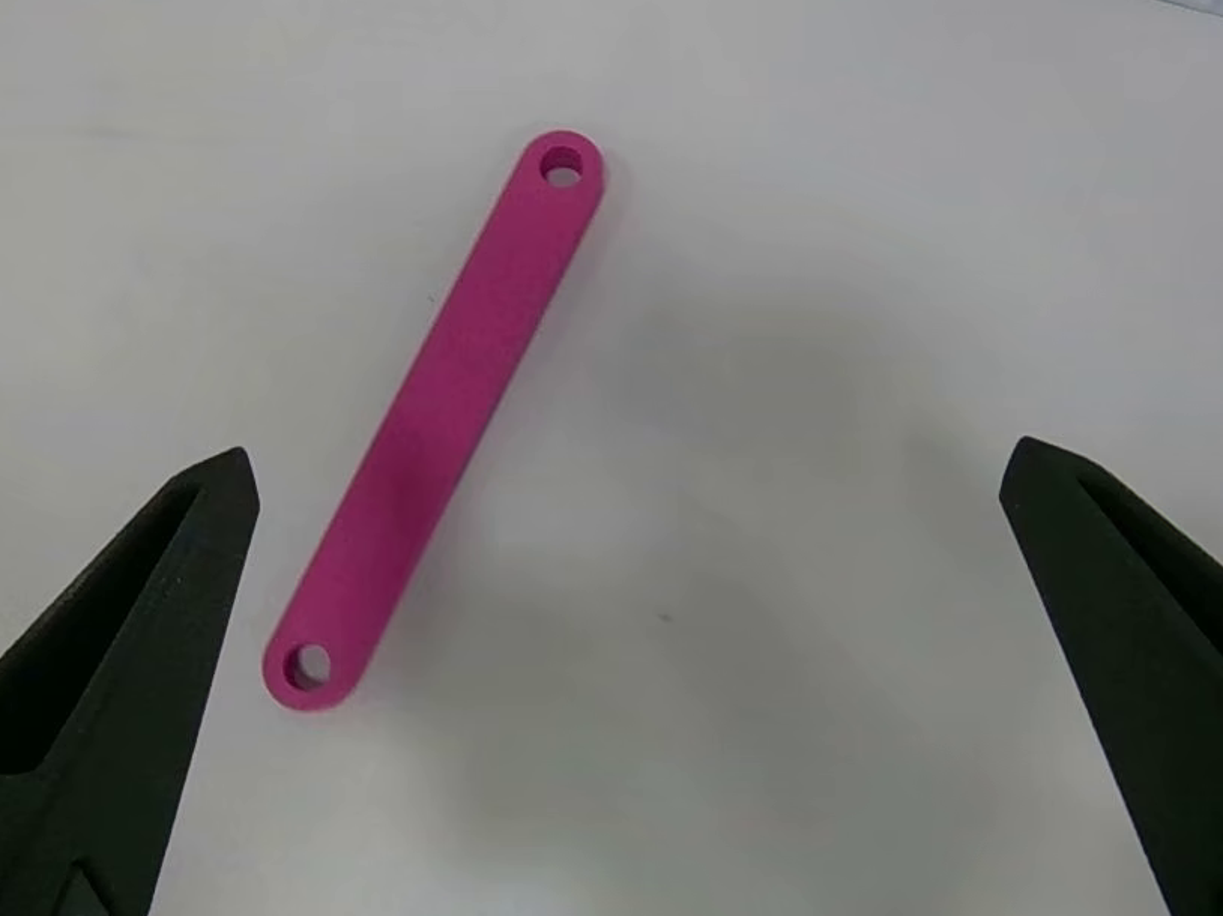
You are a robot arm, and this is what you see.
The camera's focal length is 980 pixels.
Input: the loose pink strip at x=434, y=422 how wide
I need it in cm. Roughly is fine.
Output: Looks like 2 cm.
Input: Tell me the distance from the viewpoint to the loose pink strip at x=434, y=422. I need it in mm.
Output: I'd say 191 mm.
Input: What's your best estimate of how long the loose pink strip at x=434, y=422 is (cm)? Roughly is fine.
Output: around 13 cm
